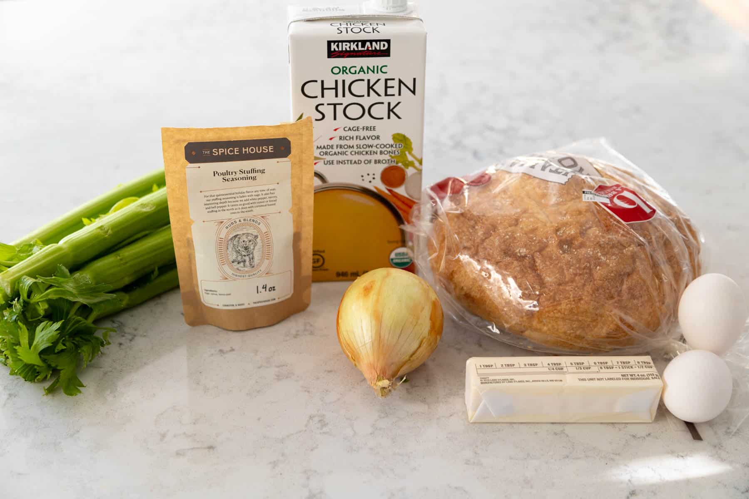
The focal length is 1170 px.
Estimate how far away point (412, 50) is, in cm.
75.6
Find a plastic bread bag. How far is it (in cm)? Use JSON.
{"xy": [558, 252], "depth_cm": 74.3}
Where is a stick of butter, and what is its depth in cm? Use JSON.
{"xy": [561, 388], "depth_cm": 69.9}
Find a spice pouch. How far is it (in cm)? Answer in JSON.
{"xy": [241, 221], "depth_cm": 76.0}
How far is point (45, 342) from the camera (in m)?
0.712
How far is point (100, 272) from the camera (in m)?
0.774
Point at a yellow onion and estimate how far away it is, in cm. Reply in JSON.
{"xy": [388, 325], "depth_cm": 71.5}
